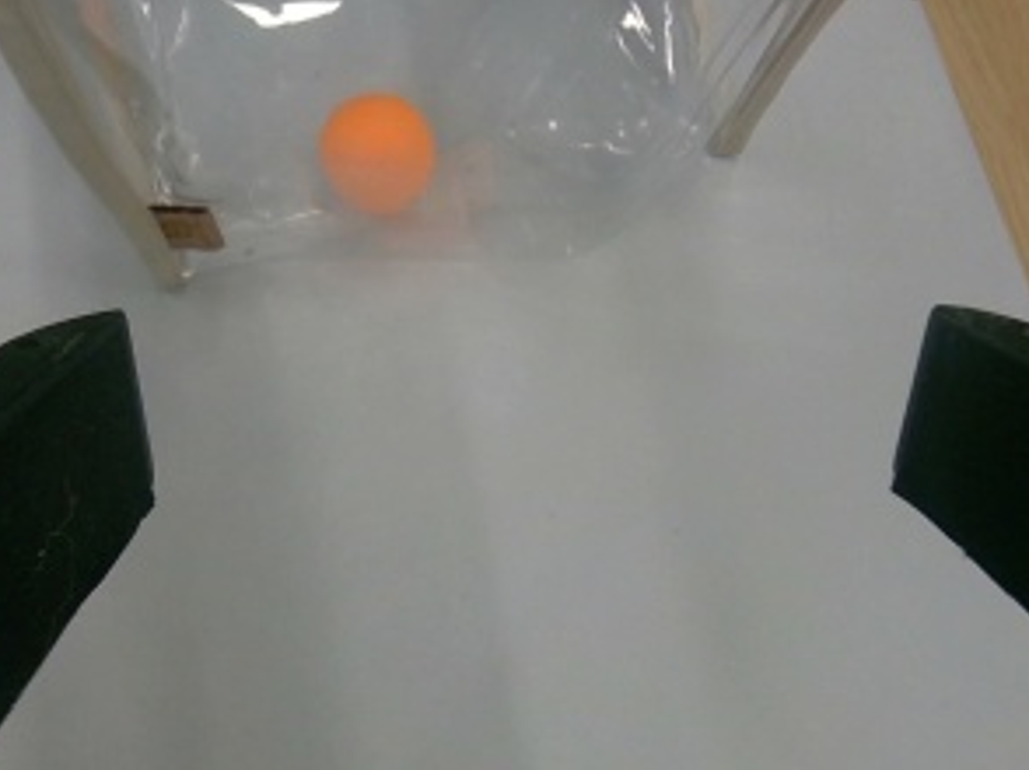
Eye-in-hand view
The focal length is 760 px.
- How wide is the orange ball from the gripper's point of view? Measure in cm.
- About 4.5 cm
